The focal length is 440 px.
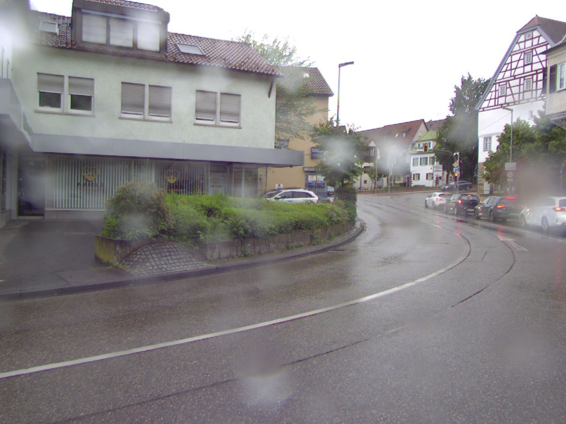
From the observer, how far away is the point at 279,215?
1297cm

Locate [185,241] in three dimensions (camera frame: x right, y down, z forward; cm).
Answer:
(-228, 66, 1021)

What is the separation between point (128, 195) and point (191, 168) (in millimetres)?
18340

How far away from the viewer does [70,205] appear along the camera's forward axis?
56.4ft

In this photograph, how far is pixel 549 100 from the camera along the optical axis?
86.8ft

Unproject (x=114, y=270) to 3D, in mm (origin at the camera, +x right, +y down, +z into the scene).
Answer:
(-3490, 1182, 8895)

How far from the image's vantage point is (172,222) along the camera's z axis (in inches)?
397

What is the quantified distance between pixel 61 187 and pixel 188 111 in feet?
20.4

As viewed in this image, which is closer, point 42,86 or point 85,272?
point 85,272

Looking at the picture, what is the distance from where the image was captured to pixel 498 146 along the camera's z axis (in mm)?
45460

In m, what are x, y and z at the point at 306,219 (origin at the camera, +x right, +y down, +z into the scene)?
(0.72, 0.23, 14.17)

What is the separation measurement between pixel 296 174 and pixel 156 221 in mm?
25731

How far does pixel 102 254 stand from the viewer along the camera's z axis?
923 cm

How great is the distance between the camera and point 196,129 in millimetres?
19461

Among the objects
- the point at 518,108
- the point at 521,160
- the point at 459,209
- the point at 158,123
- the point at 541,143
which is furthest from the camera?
the point at 518,108

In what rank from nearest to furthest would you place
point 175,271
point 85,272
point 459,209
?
1. point 85,272
2. point 175,271
3. point 459,209

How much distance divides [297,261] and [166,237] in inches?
195

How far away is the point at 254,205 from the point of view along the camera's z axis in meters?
14.4

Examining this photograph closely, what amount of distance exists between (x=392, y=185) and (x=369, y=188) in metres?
3.83

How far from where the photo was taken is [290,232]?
13.3m

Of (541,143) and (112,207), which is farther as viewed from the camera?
(541,143)

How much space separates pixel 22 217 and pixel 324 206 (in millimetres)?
11495

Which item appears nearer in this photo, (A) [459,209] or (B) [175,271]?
(B) [175,271]
